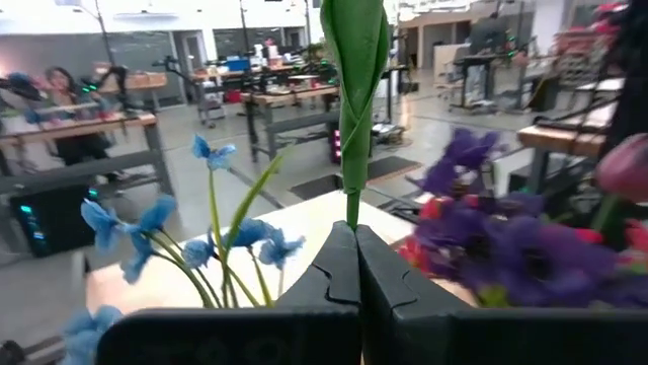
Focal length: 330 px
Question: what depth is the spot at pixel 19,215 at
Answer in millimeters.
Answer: 2157 mm

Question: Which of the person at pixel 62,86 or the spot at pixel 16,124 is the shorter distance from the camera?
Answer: The spot at pixel 16,124

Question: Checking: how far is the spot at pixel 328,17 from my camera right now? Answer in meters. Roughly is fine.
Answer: 0.09 m

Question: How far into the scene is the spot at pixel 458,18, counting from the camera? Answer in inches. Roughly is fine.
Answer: 192 in

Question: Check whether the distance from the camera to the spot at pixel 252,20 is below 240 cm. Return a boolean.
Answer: False

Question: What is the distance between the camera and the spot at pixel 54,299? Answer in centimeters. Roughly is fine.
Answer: 185 cm

